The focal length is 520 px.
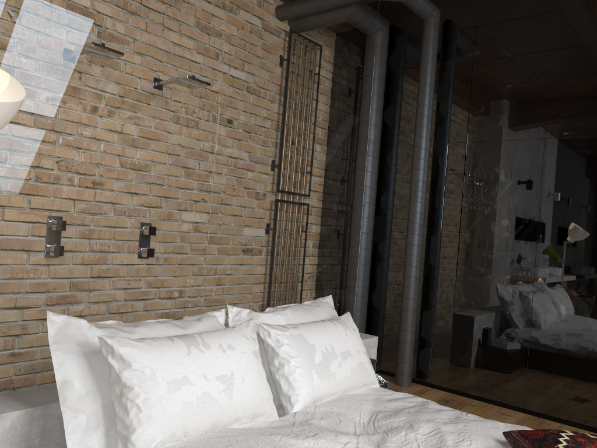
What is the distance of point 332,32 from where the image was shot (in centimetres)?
332

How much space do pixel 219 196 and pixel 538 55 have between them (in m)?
2.74

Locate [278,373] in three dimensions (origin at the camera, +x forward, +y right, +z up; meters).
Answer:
(2.30, -0.09, -0.66)

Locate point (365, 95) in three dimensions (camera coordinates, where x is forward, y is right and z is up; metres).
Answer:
(3.66, 0.48, 0.91)

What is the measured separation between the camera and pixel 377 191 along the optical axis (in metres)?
4.68

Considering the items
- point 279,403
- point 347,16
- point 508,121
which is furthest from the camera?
point 508,121

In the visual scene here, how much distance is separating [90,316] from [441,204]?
9.86ft

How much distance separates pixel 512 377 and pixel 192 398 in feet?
9.46

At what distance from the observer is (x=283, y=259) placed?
3078mm

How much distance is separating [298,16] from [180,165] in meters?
1.25

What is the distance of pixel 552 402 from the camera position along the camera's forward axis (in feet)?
12.0

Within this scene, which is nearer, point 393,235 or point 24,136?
point 24,136

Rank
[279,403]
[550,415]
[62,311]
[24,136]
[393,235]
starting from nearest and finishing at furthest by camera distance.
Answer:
1. [24,136]
2. [62,311]
3. [279,403]
4. [550,415]
5. [393,235]

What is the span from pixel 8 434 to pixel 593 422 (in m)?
3.50

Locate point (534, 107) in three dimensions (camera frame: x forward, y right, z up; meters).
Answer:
(3.86, 1.76, 0.87)

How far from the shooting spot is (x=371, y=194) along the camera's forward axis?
448cm

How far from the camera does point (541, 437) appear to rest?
6.14ft

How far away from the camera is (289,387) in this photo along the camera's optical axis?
227cm

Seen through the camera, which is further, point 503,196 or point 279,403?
point 503,196

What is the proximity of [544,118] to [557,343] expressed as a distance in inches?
64.2

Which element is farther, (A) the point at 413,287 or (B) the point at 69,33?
(A) the point at 413,287

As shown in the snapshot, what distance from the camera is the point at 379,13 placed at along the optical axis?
4457 millimetres

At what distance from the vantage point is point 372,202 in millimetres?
4497
